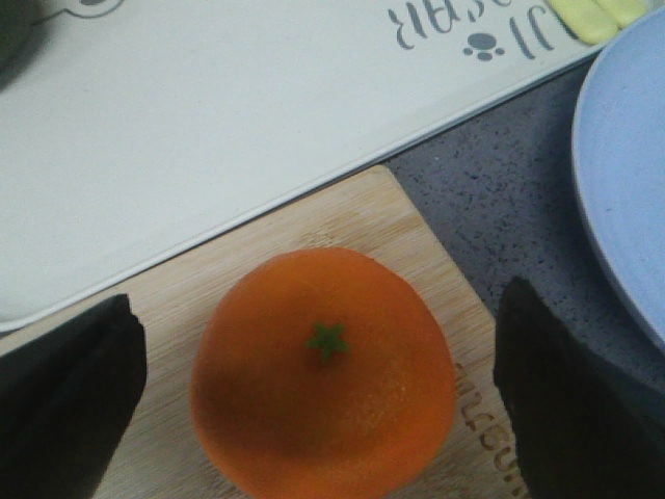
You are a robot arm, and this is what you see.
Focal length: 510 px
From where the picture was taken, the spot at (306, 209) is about twenty-one centimetres away.
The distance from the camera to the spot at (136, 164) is twenty-three centimetres.
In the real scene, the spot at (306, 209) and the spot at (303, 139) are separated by five centimetres, point to point.
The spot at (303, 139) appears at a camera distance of twenty-four centimetres.
